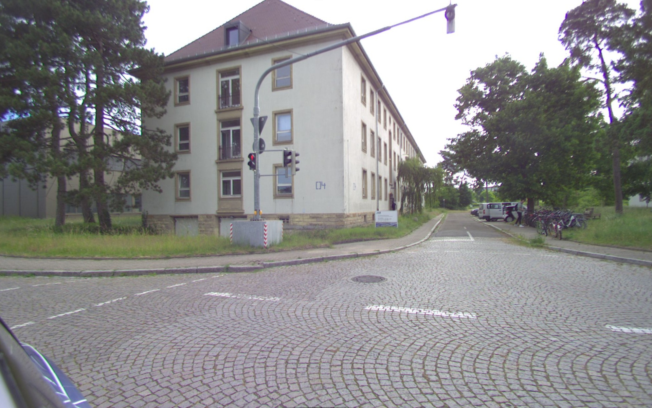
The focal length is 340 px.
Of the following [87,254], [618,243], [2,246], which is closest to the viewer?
[87,254]

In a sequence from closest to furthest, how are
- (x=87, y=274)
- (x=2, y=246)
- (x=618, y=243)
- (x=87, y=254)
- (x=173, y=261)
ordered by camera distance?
(x=87, y=274) → (x=173, y=261) → (x=87, y=254) → (x=618, y=243) → (x=2, y=246)

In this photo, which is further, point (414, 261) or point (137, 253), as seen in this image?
point (137, 253)

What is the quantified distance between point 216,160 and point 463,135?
19.3 metres

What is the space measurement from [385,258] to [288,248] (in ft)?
11.2

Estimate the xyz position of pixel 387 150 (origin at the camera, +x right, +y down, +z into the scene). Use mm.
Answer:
(6972, -5363, 35562)

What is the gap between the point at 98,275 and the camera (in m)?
8.70

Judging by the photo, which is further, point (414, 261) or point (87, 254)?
point (87, 254)

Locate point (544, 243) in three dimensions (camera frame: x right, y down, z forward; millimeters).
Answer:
(8346, 1481, 12662)

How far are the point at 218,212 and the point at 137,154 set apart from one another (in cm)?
634

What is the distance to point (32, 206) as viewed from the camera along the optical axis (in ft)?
104

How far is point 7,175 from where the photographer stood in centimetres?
1663

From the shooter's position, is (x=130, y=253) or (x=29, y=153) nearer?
(x=130, y=253)

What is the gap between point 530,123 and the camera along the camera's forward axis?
895 inches

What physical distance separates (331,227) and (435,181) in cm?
1973

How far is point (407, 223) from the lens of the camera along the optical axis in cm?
2438

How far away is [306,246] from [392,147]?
95.4 ft

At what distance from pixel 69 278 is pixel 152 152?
1554 centimetres

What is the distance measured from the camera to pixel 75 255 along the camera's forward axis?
10608 mm

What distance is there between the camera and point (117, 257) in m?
10.4

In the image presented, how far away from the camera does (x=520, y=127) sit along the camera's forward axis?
2501cm

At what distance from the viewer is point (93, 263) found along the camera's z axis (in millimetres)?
9752

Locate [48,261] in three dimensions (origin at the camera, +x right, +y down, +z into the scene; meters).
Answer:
(-8.22, 1.71, 10.21)
